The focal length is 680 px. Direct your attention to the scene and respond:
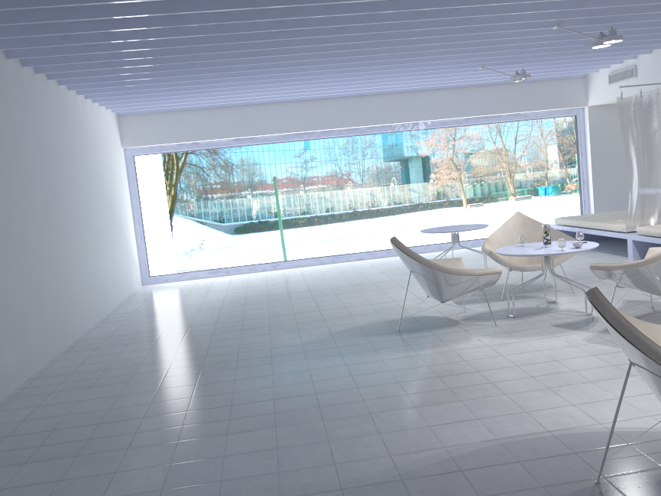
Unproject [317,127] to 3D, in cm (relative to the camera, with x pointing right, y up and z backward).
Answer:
(-19, 177, -998)

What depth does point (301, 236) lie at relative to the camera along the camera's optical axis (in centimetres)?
1187

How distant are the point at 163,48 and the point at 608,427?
15.4 ft

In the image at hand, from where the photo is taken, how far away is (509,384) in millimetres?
3803

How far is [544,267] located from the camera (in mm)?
5479

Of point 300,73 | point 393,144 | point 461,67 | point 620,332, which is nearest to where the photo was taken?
point 620,332

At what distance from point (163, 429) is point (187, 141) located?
6.70 m

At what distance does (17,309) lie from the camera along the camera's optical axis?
5.10 meters

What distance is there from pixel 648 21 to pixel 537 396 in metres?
4.50

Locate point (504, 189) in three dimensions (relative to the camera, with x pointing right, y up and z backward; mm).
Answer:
(3154, 1064, -12170)

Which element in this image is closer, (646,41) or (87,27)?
(87,27)

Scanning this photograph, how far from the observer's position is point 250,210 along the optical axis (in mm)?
11746

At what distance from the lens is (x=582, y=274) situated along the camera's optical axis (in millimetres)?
7097

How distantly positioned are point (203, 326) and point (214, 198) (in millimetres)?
5506

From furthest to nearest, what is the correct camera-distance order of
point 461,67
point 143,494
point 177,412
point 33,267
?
1. point 461,67
2. point 33,267
3. point 177,412
4. point 143,494

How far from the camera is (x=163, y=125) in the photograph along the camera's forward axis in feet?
32.0

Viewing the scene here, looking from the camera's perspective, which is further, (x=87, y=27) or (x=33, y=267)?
(x=33, y=267)

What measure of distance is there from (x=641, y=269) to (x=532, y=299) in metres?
1.58

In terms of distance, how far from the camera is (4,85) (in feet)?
17.7

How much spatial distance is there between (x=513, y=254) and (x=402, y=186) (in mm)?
6792

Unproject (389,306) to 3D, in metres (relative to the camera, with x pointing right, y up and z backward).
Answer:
(0.56, -0.56, -6.46)

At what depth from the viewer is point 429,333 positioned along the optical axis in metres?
5.22

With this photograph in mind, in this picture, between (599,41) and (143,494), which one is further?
(599,41)
